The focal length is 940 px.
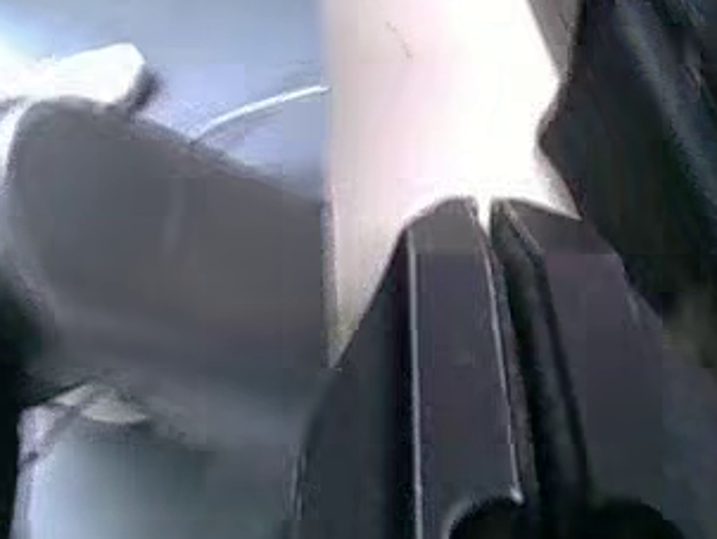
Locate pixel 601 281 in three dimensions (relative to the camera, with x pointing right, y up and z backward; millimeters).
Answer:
(19, -1, -73)

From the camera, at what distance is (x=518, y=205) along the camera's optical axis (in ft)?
0.288

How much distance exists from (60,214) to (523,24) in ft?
0.661

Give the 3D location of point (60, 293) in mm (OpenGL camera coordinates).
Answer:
(-95, -7, -299)

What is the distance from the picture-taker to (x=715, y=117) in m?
0.106

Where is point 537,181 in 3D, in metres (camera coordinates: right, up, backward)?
(0.025, 0.012, -0.130)

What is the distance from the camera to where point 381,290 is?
7.9 centimetres

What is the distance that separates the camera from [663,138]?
0.353ft

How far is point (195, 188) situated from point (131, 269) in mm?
47

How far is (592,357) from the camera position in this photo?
0.067 meters

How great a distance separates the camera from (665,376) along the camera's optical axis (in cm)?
6.7

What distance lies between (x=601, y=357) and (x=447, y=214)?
0.025 metres

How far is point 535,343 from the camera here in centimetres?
6.9

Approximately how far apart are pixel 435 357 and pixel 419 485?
0.035 ft

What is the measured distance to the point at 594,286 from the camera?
7.3 centimetres

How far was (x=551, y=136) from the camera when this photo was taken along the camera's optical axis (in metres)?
0.131
